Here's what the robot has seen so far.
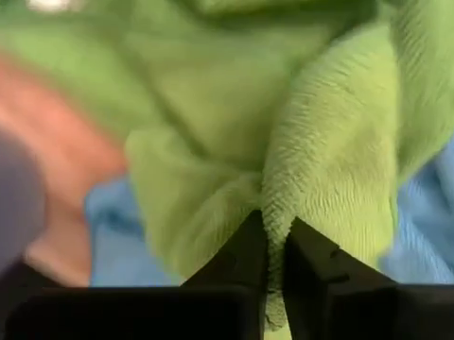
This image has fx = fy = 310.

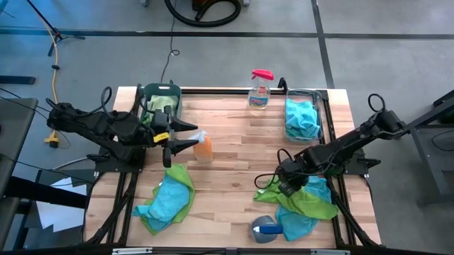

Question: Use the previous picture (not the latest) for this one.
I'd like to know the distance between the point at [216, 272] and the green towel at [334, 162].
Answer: Close to 2.2 inches.

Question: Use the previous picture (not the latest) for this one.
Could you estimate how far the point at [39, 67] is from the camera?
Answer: The depth is 6.2 inches.

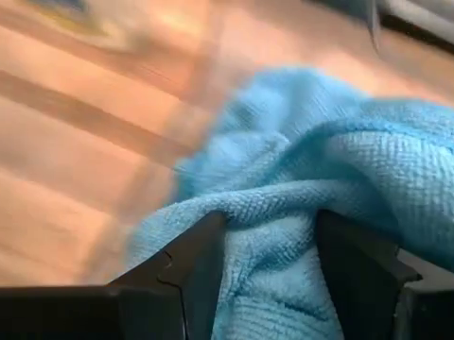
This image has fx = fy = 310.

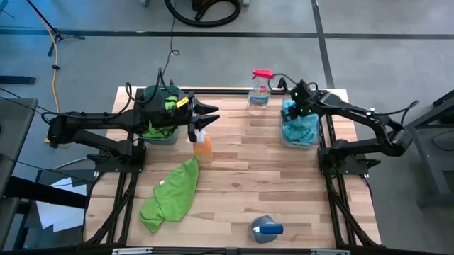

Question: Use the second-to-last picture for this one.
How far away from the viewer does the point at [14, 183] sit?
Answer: Roughly 8.1 inches.

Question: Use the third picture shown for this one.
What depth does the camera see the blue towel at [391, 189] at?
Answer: Maybe 3.5 inches.

